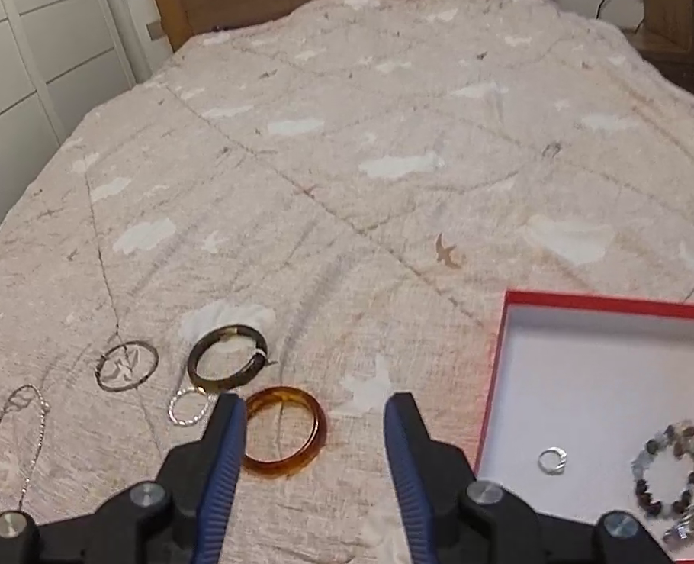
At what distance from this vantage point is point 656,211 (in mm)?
449

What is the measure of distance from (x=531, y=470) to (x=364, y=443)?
12.1 cm

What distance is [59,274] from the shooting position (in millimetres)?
588

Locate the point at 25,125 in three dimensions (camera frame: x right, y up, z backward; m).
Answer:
(-1.048, 0.521, -1.216)

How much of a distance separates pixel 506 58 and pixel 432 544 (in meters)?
1.071

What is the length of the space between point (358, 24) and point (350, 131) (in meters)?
0.694

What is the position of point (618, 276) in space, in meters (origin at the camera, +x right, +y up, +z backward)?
(0.257, 0.005, -0.390)

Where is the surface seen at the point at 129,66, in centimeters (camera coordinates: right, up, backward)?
(-98.9, 100.0, -183.3)

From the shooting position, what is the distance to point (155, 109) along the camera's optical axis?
3.570 feet

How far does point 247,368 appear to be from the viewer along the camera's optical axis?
38.8 centimetres

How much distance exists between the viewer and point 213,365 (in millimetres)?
407

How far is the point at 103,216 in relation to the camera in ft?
2.316

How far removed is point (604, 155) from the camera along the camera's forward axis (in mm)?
560

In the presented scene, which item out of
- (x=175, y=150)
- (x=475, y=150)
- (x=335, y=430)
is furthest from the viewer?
(x=175, y=150)

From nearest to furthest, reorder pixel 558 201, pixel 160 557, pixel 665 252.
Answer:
pixel 160 557
pixel 665 252
pixel 558 201

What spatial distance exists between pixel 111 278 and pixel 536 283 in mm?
500

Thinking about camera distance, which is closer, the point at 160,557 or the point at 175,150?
the point at 160,557

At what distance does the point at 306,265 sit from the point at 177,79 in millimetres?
1084

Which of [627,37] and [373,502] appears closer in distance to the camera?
[373,502]

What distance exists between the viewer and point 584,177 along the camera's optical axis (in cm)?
53.0

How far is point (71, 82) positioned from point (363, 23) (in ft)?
3.645

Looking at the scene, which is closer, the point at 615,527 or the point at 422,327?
the point at 615,527

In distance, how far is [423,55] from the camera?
3.305 feet
